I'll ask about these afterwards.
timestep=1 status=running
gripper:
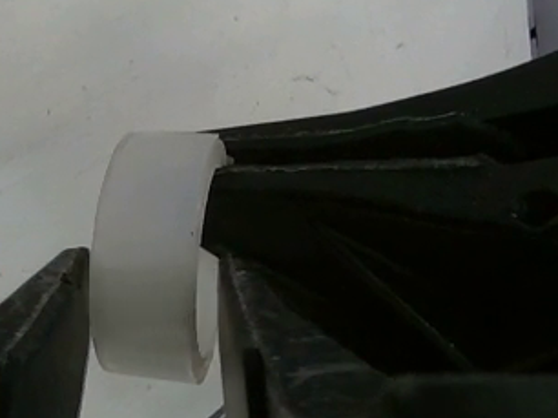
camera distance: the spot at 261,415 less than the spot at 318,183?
yes
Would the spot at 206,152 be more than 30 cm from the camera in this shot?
no
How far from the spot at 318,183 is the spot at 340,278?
approx. 2.2 cm
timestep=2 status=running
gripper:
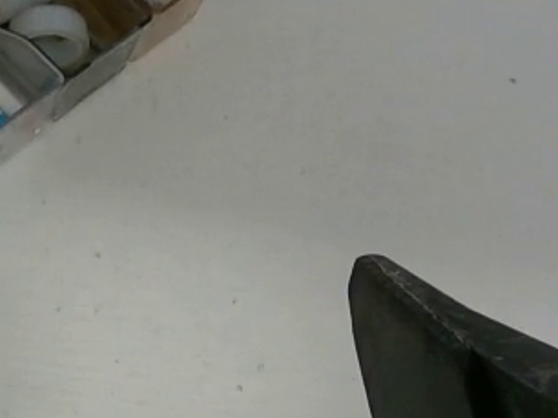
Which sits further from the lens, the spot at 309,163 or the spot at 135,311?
the spot at 309,163
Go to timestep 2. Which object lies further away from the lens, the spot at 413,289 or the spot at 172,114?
the spot at 172,114
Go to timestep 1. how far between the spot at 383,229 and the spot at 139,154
approx. 5.1 cm
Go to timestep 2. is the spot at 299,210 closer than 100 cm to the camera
yes
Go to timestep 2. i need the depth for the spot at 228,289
approx. 47.5 cm
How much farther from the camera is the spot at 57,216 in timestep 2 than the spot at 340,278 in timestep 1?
28.8 cm
